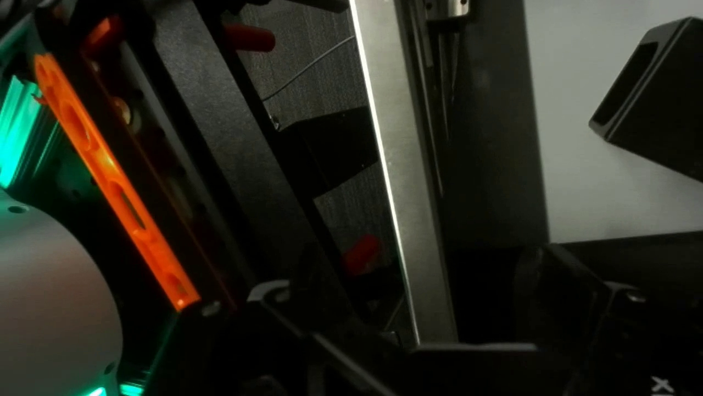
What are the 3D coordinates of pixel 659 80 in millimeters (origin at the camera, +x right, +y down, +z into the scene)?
(103, -41, 135)

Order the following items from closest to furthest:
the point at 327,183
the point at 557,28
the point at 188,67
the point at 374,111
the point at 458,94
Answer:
the point at 374,111
the point at 557,28
the point at 458,94
the point at 188,67
the point at 327,183

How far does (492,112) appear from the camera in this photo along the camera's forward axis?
19.7 cm

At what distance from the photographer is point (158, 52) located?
0.788ft

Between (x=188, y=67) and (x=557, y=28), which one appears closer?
(x=557, y=28)

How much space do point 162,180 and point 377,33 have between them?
15.7cm

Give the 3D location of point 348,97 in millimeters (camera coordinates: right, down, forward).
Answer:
(-13, -273, 1062)

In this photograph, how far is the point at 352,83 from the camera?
3.432 feet

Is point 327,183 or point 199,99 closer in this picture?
point 199,99

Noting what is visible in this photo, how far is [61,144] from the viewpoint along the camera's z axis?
0.873ft

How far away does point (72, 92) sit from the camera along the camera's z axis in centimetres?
21.3

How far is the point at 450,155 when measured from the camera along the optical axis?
8.31 inches

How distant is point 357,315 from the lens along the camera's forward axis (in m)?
0.242

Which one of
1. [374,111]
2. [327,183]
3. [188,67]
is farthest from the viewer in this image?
[327,183]

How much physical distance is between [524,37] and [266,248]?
183 mm

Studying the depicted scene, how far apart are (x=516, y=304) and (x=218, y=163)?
0.185 meters

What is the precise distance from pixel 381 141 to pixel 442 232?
4.3 cm

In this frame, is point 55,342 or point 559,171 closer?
point 559,171

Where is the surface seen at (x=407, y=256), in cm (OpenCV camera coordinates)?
(2.2, 2.2, 16.2)

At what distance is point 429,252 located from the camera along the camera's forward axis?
0.158m

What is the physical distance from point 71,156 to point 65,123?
0.170ft

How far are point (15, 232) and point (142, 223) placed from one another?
68mm

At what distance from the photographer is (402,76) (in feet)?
0.471
